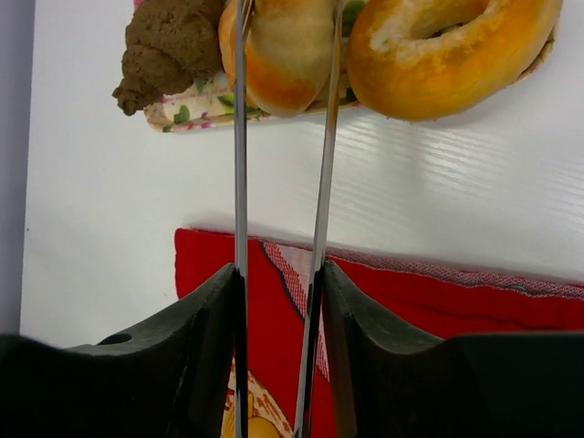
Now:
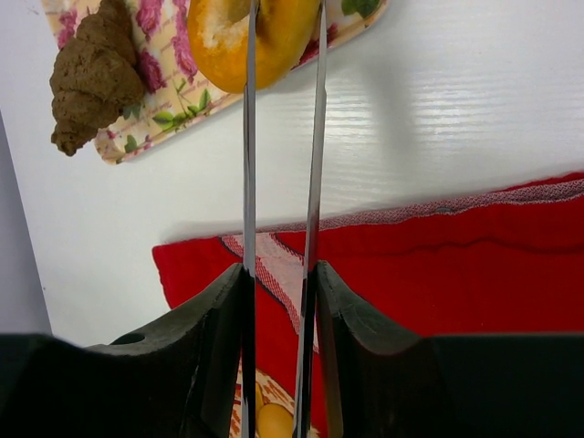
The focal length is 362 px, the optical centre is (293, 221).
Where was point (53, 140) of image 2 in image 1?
[115, 94]
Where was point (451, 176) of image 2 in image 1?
[534, 257]
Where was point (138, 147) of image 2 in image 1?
[192, 122]
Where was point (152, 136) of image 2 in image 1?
[212, 115]
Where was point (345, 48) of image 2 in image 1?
hidden
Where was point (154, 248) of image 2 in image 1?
[179, 230]
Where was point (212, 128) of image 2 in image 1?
[284, 128]
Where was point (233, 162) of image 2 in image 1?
[297, 170]
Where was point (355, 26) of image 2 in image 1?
hidden
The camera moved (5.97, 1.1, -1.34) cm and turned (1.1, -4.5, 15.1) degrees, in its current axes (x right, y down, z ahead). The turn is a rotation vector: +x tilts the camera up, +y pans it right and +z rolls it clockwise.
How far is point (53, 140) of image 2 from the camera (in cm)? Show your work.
Same point in image 1: (115, 94)
Lens distortion: small
Without the rotation = (115, 94) rotated by (-1.1, 4.5, -15.1) degrees = (125, 151)
Parallax in x = 125 − 53 = 72 px
Pixels from centre = 125 − 293 = -168 px
Depth = (focal length × move right − pixels from centre × move ahead) / parallax = (362 × 5.97 − (-168) × (-1.34)) / 72 = (2161.14 − 225.12) / 72 = 1936.02 / 72 = 26.9 cm
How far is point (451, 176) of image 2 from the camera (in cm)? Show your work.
Same point in image 1: (534, 257)
Lens distortion: small
Without the rotation = (534, 257) rotated by (-1.1, 4.5, -15.1) degrees = (579, 195)
Parallax in x = 579 − 451 = 128 px
Pixels from centre = 579 − 293 = 286 px
Depth = (focal length × move right − pixels from centre × move ahead) / parallax = (362 × 5.97 − 286 × (-1.34)) / 128 = (2161.14 − (-383.24)) / 128 = 2544.38 / 128 = 19.9 cm
